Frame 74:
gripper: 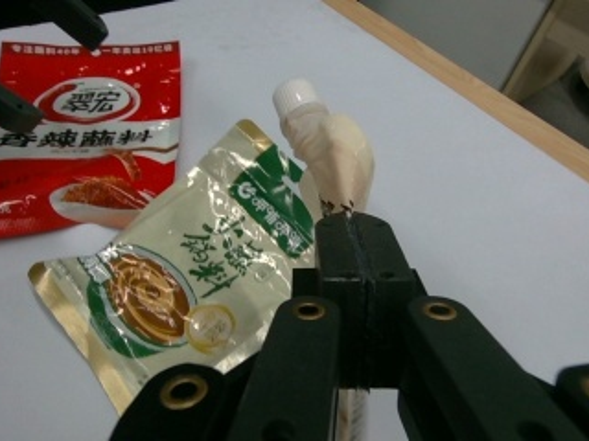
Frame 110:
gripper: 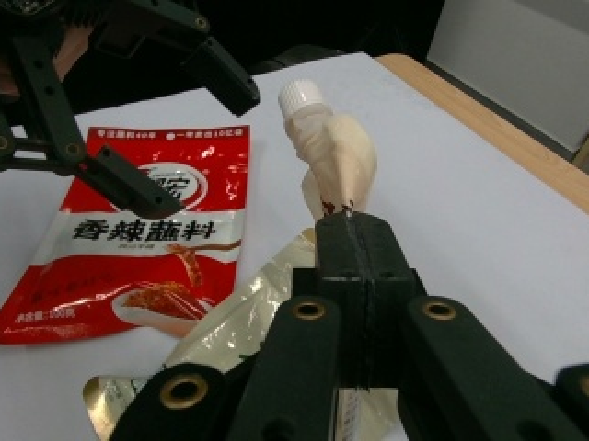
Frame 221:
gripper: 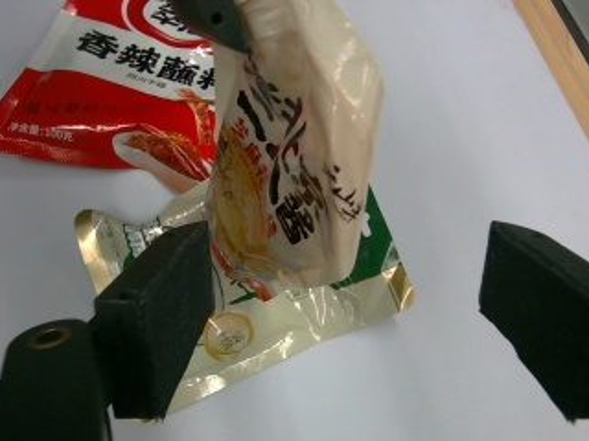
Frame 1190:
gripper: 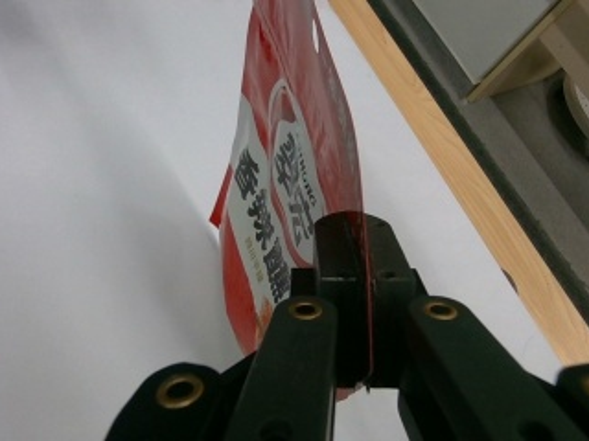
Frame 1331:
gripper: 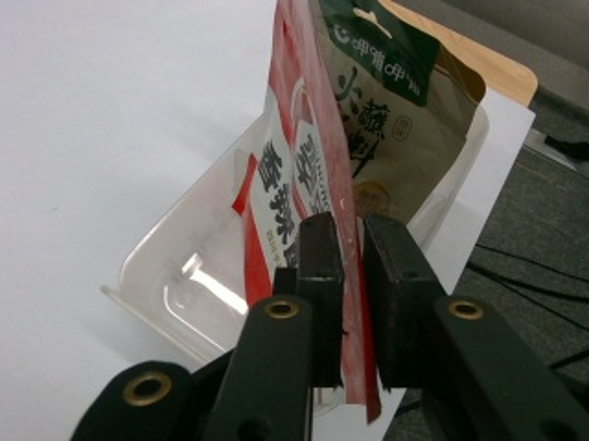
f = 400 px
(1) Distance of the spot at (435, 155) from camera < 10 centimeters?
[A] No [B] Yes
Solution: A
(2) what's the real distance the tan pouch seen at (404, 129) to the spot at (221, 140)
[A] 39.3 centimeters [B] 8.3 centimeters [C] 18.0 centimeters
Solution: C
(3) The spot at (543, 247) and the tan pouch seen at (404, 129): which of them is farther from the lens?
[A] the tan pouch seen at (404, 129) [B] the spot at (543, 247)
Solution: B
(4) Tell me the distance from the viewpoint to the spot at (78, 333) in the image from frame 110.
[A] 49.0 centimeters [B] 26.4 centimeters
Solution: B
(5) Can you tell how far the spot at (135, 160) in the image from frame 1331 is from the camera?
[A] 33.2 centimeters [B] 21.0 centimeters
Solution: A
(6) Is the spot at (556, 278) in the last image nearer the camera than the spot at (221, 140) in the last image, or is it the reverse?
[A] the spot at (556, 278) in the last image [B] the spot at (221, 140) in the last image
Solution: B
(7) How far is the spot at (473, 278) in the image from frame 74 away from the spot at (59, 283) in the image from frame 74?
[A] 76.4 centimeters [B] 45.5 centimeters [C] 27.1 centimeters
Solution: C
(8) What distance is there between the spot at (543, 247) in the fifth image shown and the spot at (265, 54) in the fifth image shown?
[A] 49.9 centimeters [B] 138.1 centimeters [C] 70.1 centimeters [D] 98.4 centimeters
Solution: D
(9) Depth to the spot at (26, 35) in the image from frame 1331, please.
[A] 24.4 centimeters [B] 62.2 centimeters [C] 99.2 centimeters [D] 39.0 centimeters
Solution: D
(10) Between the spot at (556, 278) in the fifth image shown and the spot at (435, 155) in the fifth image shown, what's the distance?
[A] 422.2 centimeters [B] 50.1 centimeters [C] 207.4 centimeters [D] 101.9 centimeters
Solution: D
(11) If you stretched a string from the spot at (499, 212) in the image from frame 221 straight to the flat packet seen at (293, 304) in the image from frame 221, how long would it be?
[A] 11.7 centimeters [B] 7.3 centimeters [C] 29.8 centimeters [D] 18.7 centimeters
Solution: D
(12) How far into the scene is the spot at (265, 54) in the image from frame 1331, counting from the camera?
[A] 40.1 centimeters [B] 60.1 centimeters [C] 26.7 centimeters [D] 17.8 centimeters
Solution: A
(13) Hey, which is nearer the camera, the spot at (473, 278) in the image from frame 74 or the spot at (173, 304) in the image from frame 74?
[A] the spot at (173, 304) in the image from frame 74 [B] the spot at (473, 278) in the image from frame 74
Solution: A
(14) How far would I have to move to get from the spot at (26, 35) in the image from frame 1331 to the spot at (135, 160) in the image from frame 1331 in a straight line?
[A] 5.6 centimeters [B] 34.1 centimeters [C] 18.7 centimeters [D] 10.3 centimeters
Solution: C
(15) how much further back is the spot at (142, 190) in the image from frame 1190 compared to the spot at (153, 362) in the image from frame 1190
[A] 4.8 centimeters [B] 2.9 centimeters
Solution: A
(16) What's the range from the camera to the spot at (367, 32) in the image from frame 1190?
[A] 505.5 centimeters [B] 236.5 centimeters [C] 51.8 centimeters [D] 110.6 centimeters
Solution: C
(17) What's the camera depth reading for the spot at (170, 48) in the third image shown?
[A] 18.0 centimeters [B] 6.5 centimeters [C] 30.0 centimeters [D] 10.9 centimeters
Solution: C
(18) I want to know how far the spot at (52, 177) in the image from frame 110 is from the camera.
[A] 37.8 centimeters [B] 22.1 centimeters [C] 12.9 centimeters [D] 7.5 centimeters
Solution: A
